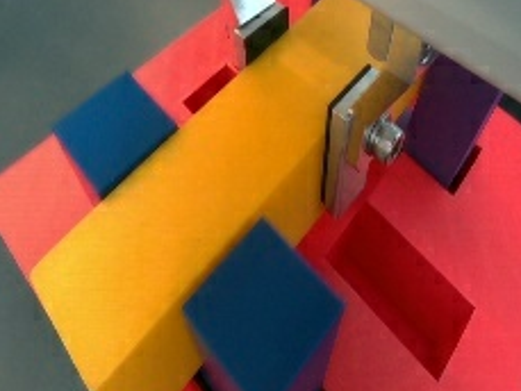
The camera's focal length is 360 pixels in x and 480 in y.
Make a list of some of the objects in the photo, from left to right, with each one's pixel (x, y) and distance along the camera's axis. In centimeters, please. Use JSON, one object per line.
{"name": "blue block", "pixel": [117, 128], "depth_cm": 11.4}
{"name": "purple block", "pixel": [453, 107], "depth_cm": 16.0}

